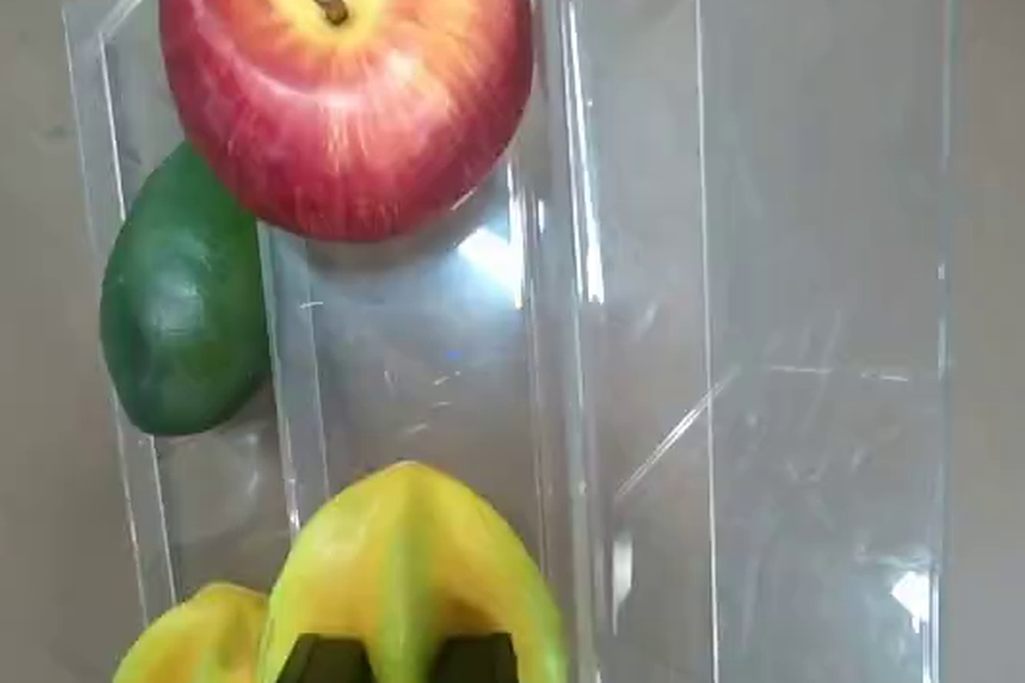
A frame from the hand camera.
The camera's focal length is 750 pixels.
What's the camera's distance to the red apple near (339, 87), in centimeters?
13.6
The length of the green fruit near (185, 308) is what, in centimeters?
8.6
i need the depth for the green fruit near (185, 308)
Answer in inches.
8.7
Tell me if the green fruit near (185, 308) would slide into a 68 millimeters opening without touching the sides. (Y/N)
Y.
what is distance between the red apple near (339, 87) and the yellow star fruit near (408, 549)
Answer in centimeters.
8.9
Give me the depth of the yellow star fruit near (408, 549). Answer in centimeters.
15.2
